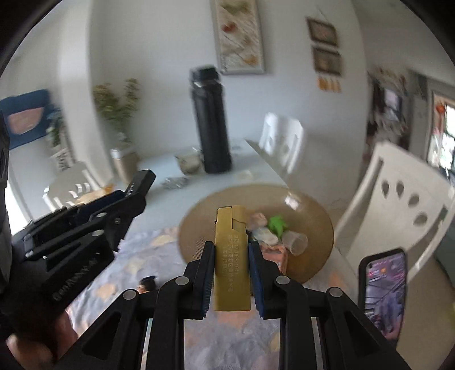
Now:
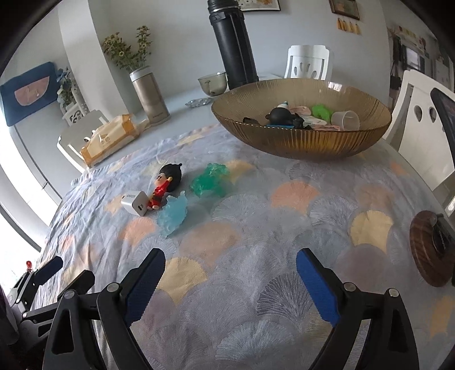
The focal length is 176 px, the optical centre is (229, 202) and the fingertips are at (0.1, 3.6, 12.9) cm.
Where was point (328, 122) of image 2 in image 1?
[279, 239]
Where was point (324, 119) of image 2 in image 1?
[277, 234]
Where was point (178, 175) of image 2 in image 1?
[154, 287]
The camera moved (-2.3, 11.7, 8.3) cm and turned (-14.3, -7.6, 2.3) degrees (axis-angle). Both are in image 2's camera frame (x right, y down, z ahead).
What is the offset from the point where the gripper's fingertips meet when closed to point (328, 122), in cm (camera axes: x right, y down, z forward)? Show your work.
Match in image 1: (279, 239)
Lens distortion: too large to triangulate
Depth by eye ≈ 23.7 cm
Right of the camera ≈ 16.5 cm
Down from the camera ≈ -13.3 cm
Offset = (right, down, depth) − fingertips = (16.5, -13.3, 23.7) − (0.1, 3.6, 12.9) = (16.4, -16.9, 10.8) cm
Would the fingertips close on that exact spot? no
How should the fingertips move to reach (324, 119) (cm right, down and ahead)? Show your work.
Match in image 1: (277, 234)
Lens distortion: too large to triangulate
Depth by eye ≈ 24.4 cm
Right of the camera ≈ 16.4 cm
Down from the camera ≈ -14.2 cm
Offset = (right, down, depth) − fingertips = (16.4, -14.2, 24.4) − (0.1, 3.6, 12.9) = (16.3, -17.8, 11.5) cm
Would the fingertips close on that exact spot? no
